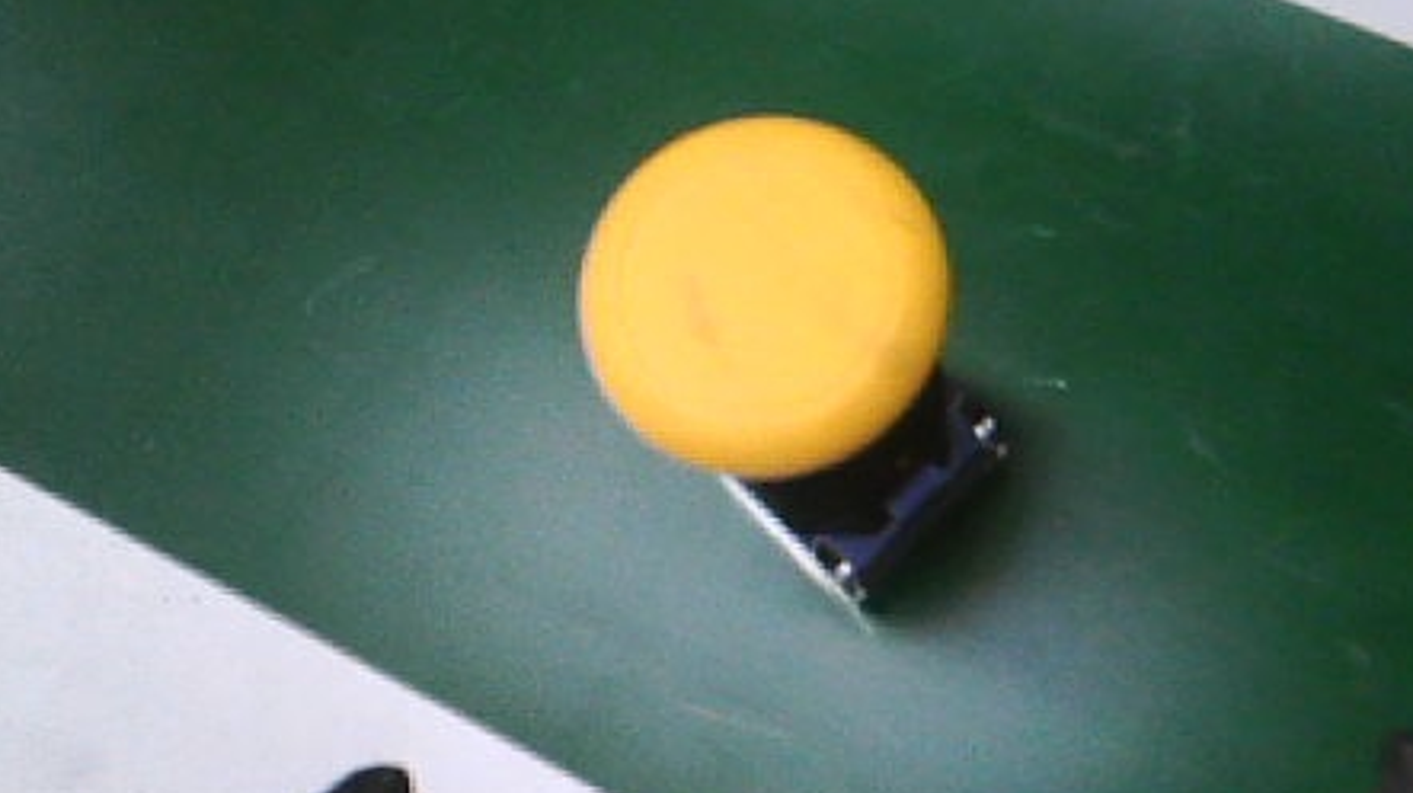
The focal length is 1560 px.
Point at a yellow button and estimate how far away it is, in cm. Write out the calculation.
Pixel: (762, 305)
Edge pixels: (683, 459), (846, 133)
Apparent size = √((846 − 683)² + (459 − 133)²) = 364 px
Physical size ≈ 3.4 cm
Depth = focal length × physical size ÷ apparent size = 1560 × 3.4 ÷ 364 = 14.6 cm
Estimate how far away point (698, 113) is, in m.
0.233
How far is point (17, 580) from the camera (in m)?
0.295
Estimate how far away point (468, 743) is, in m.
0.279
